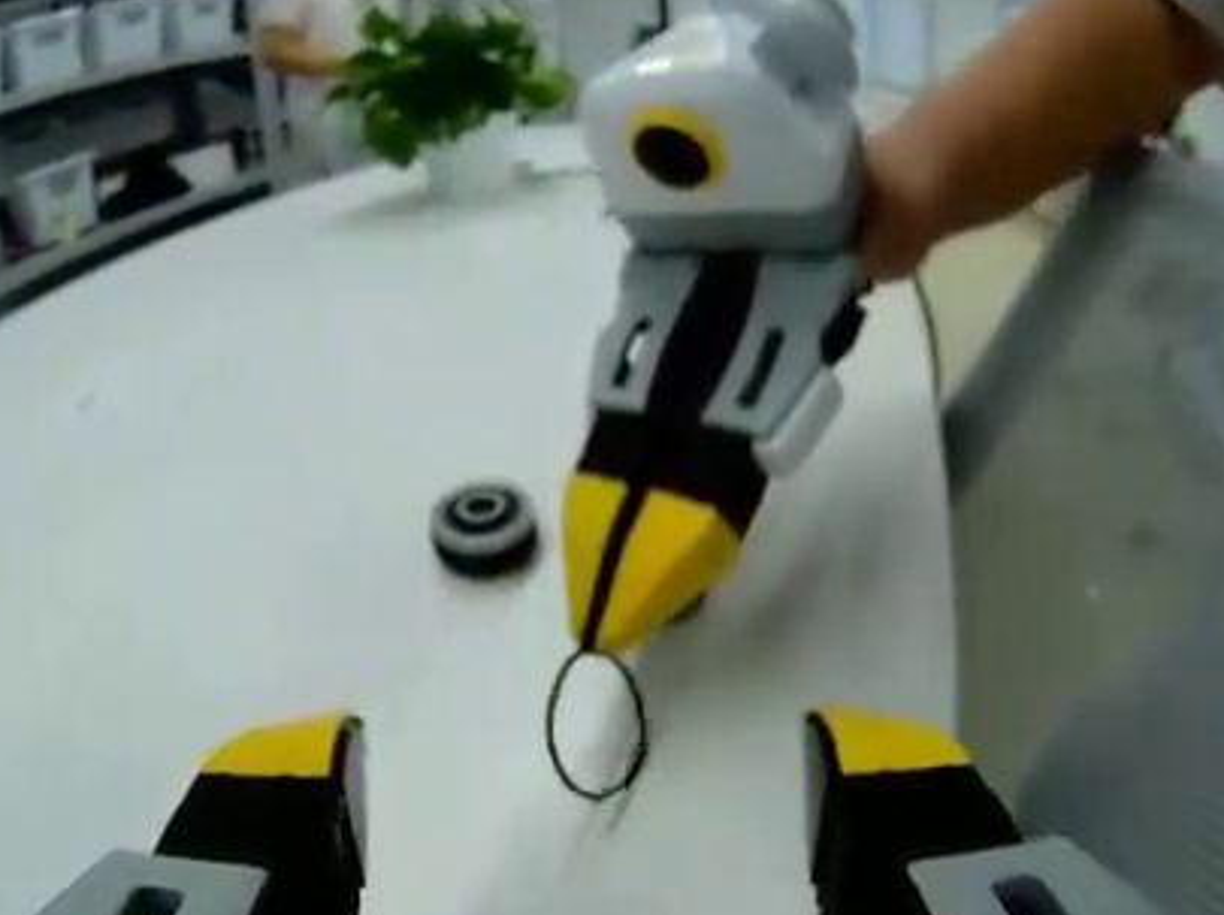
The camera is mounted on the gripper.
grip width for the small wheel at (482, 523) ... 41 mm
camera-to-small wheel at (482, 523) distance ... 242 mm
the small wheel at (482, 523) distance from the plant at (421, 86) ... 748 mm
